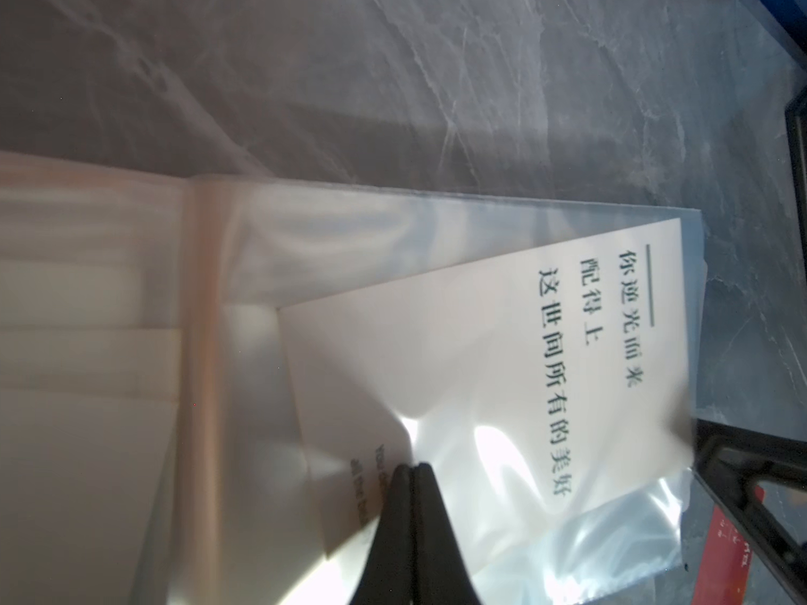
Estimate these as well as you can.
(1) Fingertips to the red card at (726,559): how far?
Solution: about 309 millimeters
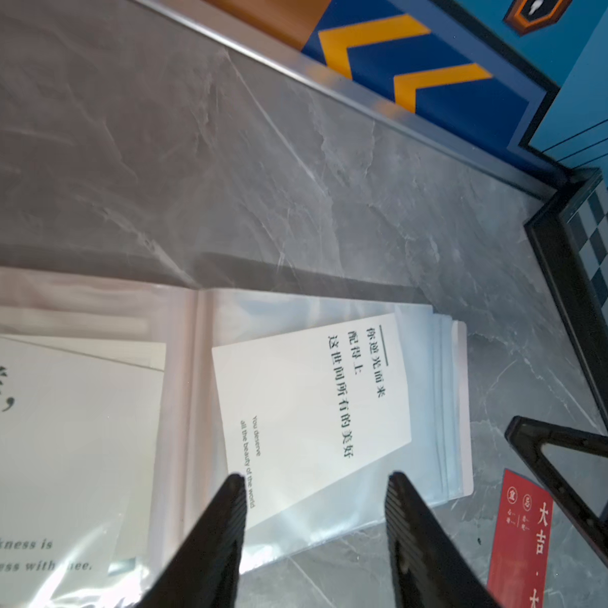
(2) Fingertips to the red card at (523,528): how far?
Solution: about 354 millimeters
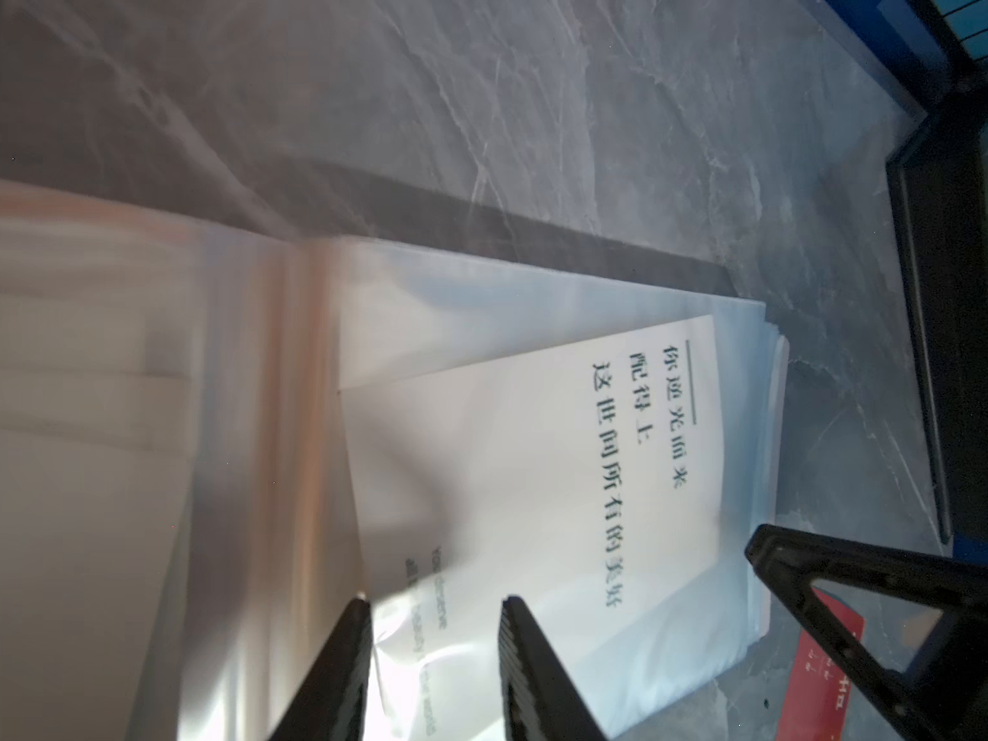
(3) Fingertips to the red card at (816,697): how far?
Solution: about 307 millimeters
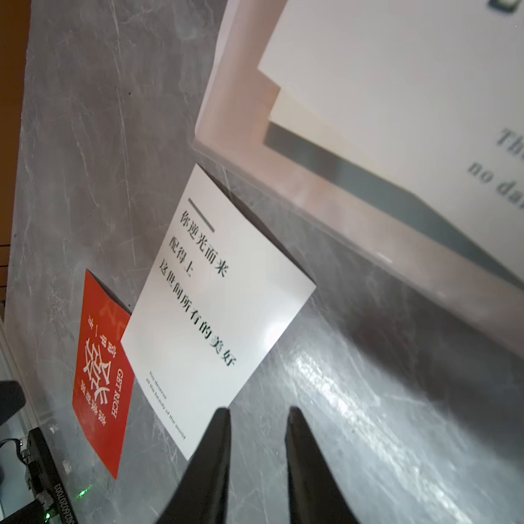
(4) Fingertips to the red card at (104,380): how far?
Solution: about 204 millimeters
